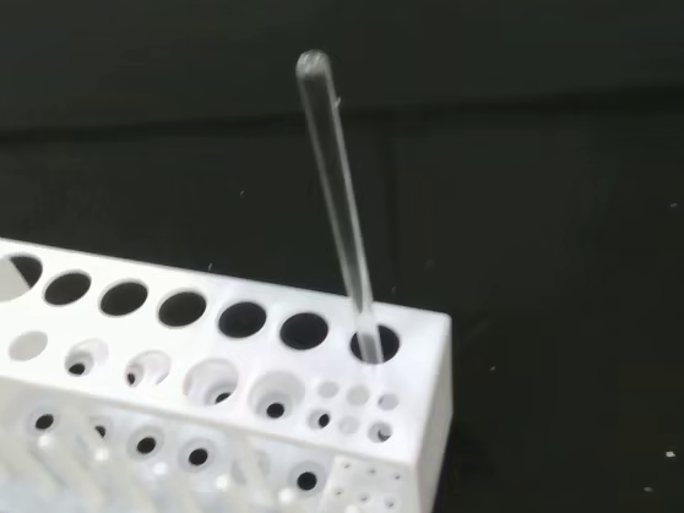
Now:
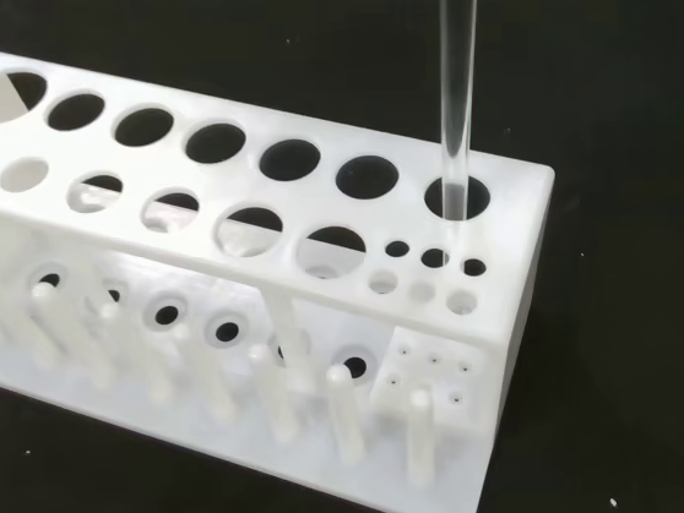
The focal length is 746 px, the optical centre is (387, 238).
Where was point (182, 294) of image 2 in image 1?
[158, 427]
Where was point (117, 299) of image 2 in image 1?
[103, 434]
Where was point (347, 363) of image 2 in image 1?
[300, 478]
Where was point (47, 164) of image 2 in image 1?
[46, 336]
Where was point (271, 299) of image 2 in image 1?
[232, 436]
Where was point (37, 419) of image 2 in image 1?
out of view
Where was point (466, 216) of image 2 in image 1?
[382, 359]
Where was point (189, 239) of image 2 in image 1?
[164, 393]
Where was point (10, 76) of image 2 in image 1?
[12, 259]
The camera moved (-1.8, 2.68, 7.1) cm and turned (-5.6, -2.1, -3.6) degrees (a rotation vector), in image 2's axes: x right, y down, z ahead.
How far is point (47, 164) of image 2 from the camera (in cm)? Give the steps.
Match in image 1: (46, 336)
Lens distortion: small
With the camera's turn undone = (46, 336) rotated by (5.6, 2.1, 3.6) degrees = (78, 241)
Shift in y = 241 - 164 = 77 px
Pixels from centre = 241 - 238 = 3 px
Depth = (focal length × move down - pixels from centre × move ahead) / shift = (746 × 2.68 - 3 × 7.1) / 77 = (1999.28 - 21.3) / 77 = 1977.98 / 77 = 25.7 cm
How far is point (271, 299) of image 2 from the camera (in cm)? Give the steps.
Match in image 1: (232, 436)
Lens distortion: small
With the camera's turn undone = (232, 436) rotated by (5.6, 2.1, 3.6) degrees = (254, 350)
Shift in y = 350 - 299 = 51 px
Pixels from centre = 350 - 238 = 112 px
Depth = (focal length × move down - pixels from centre × move ahead) / shift = (746 × 2.68 - 112 × 7.1) / 51 = (1999.28 - 795.2) / 51 = 1204.08 / 51 = 23.6 cm
